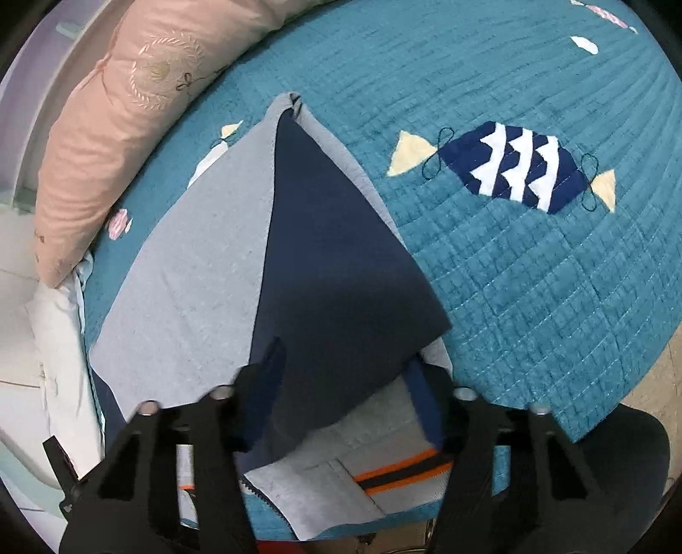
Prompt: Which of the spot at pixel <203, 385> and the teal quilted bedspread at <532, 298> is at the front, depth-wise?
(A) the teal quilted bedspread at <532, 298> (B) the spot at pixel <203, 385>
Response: A

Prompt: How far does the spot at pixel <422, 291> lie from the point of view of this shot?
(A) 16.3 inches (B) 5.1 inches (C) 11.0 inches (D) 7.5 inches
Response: B

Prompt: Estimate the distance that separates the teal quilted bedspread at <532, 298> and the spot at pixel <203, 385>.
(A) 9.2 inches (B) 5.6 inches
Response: A

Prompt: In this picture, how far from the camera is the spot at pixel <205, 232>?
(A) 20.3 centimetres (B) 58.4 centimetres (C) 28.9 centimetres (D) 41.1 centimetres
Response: A

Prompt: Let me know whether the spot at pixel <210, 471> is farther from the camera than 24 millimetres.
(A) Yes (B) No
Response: A

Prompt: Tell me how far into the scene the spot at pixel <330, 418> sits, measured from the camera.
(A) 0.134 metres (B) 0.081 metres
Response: A

